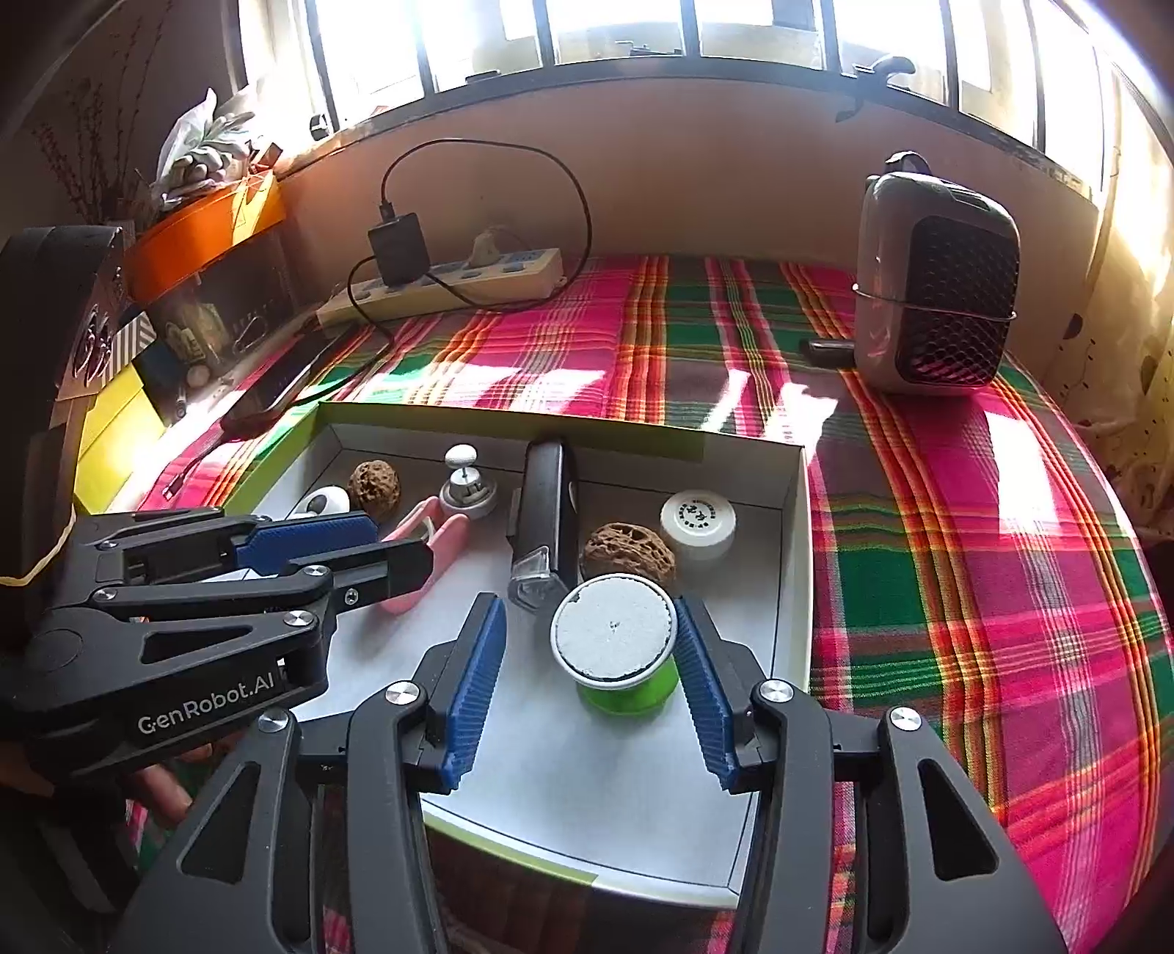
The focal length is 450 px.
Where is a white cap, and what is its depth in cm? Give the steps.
Pixel: (698, 522)
Opposite edges: (660, 525), (736, 525)
Apparent size = 736 - 660 = 76 px
Actual size ≈ 2.6 cm
Depth = focal length · actual size / apparent size = 450 · 2.6 / 76 = 15.4 cm
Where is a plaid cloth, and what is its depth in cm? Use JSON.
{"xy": [954, 558], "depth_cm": 14.3}
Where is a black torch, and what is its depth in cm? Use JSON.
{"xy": [544, 514], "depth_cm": 15.0}
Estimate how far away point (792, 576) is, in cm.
13.4
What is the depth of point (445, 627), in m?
0.155
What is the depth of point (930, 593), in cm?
13.6
